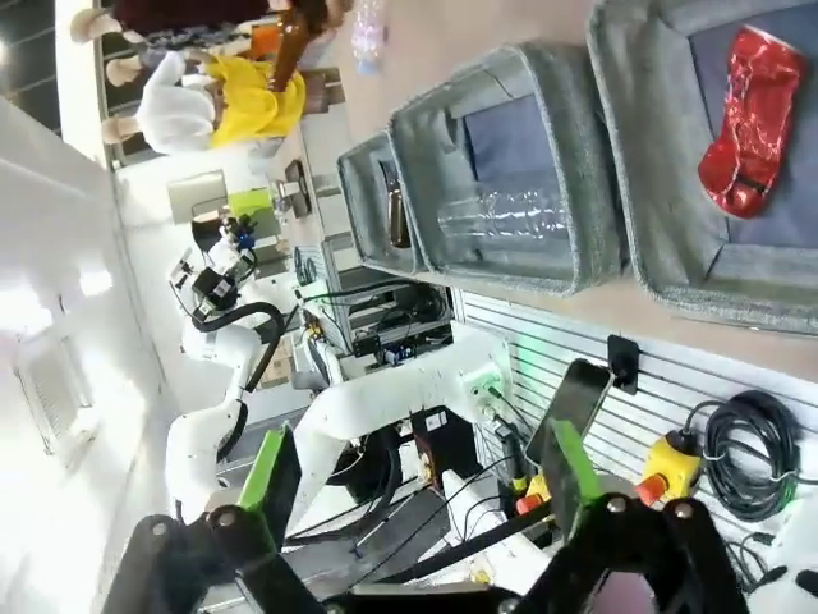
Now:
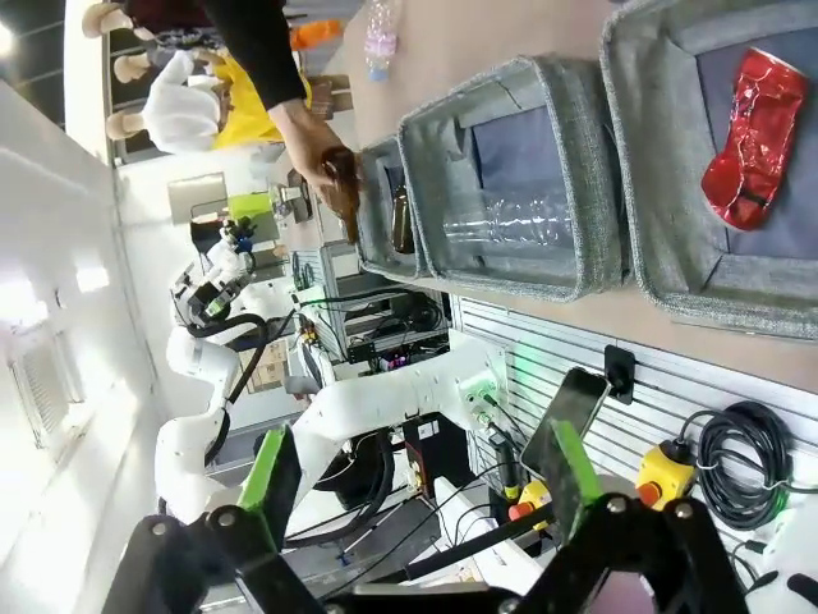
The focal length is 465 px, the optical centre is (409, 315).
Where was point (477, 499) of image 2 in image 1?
[485, 491]
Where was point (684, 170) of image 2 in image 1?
[680, 157]
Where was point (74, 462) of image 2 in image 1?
[85, 466]
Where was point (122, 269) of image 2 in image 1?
[125, 272]
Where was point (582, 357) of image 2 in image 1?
[585, 347]
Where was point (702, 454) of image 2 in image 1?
[708, 445]
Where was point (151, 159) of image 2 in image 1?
[149, 160]
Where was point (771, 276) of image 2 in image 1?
[774, 266]
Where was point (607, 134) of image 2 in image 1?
[600, 122]
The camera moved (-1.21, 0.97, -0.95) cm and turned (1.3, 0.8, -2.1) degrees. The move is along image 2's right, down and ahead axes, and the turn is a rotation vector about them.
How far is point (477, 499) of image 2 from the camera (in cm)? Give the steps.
In image 1: (485, 491)
Lens distortion: too large to triangulate
Depth by eye ≈ 106.7 cm
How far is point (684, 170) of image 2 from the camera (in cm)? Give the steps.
In image 1: (680, 157)
Lens distortion: too large to triangulate
Depth by eye ≈ 31.7 cm
